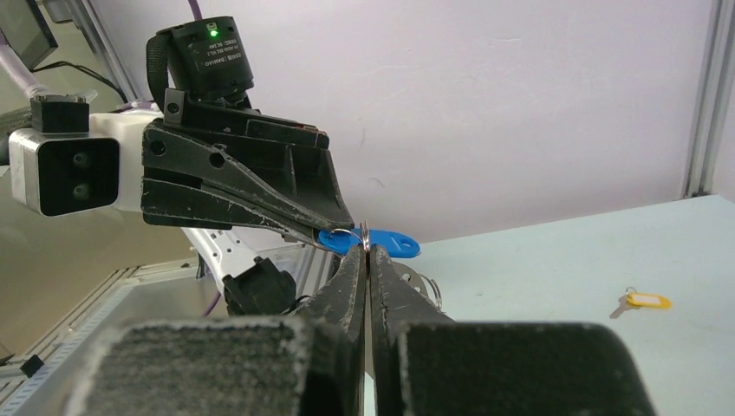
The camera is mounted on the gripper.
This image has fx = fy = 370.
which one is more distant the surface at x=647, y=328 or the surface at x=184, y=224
the surface at x=647, y=328

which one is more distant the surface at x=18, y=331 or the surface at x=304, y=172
the surface at x=18, y=331

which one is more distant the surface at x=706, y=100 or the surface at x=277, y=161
the surface at x=706, y=100

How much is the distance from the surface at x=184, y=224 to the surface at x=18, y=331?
146.0cm

